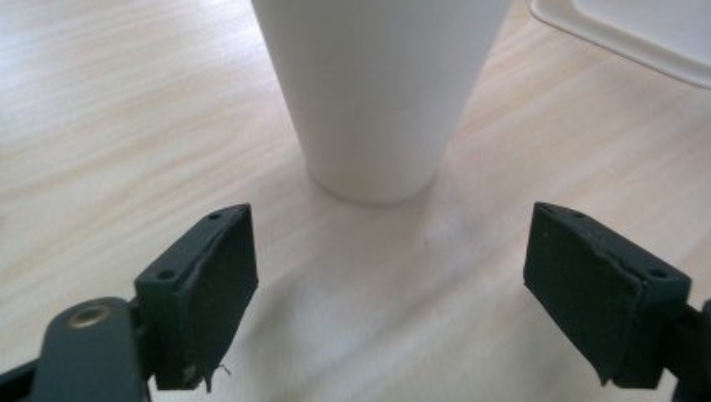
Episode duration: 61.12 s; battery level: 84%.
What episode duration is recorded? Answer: The recorded episode duration is 61.12 s.
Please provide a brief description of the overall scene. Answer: A pale, cup-like object stands on a light surface with a wood-grain pattern. Two dark gripper fingers are visible at the lower left and lower right. Part of another pale item with a raised rim appears in the upper right corner.
What is the depth value of the point at (93, 208) (centimeters)? Answer: around 14.3 cm
Farther one, the cup at (378, 92) or the point at (394, 201)? Answer: the point at (394, 201)
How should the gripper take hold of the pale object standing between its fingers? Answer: Gently, by its opposite sides.
Give me the depth of the point at (220, 320). Answer in centimeters. Answer: around 7.7 cm
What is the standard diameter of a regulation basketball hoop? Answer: A regulation basketball hoop has an inside diameter of 18 inches, or about 46 centimetres.
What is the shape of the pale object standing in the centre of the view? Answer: Round and tapering towards the base.
